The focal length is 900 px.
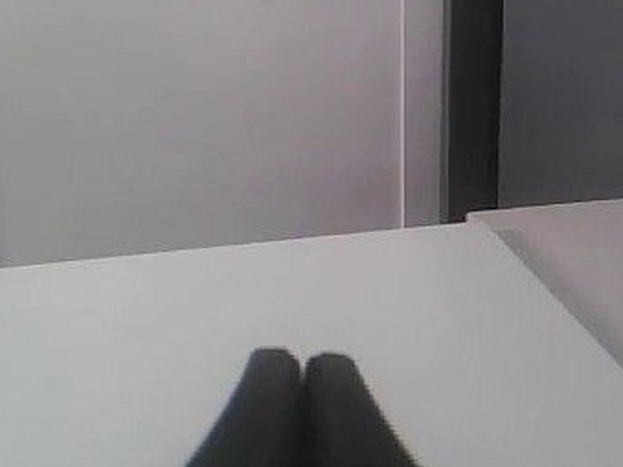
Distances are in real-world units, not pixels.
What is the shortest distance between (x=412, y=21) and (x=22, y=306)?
586 mm

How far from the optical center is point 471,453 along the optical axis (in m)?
0.508

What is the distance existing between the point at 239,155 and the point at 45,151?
0.227 metres

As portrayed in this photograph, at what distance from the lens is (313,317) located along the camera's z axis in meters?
0.665

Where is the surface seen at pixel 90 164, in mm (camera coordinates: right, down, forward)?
(-259, -81, 1060)

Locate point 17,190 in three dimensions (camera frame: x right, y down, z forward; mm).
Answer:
(-344, -51, 1058)

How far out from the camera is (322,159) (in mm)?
1119

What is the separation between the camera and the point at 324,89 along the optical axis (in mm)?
1084

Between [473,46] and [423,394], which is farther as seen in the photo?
[473,46]

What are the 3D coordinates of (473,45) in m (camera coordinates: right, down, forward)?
(0.194, -0.226, 1.077)

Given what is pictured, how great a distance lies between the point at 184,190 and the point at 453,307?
1.658 feet

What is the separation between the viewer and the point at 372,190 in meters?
1.151

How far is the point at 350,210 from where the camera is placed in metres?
1.155

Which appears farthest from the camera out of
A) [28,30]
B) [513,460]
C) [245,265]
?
[28,30]

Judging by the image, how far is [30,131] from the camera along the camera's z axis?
1.033m

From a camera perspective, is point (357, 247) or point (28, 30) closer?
point (357, 247)

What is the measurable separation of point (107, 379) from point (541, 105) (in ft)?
2.273

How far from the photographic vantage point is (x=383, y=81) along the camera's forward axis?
1.094m

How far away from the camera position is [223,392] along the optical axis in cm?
57.0

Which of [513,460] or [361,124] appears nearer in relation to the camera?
[513,460]

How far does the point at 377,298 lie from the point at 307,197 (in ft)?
1.498

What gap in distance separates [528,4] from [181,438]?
2.357 feet

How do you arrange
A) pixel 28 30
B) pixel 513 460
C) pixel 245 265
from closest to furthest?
pixel 513 460
pixel 245 265
pixel 28 30
